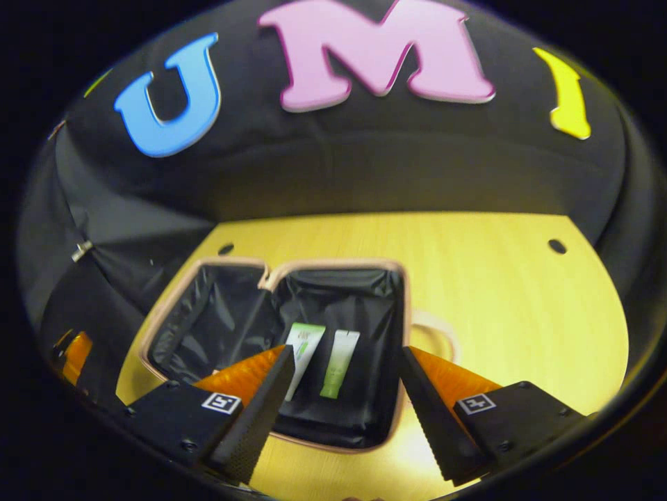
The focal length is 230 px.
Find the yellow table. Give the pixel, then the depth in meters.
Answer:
[495,278], 0.331 meters

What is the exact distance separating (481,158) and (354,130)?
0.253 m

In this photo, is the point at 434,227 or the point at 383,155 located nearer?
the point at 383,155

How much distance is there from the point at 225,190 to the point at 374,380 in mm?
530

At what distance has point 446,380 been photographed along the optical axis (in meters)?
0.085

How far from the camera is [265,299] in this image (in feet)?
1.057

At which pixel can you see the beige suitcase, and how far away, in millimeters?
(401, 306), 279 millimeters

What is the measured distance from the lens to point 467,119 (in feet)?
0.881

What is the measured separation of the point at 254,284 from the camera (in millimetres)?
351

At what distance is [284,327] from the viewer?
1.082 feet

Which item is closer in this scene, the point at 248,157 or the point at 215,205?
the point at 248,157

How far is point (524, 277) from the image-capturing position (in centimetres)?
31.0

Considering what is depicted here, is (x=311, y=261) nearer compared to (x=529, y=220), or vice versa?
(x=311, y=261)

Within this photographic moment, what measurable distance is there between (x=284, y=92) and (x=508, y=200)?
0.535 metres

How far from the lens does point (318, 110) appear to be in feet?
0.983

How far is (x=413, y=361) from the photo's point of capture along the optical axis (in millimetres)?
114

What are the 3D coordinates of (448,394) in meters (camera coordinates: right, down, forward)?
(0.052, 0.075, 0.071)

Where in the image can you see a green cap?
(331,392)

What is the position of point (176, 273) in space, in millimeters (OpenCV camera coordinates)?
(-464, 73, 534)

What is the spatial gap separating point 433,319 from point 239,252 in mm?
487
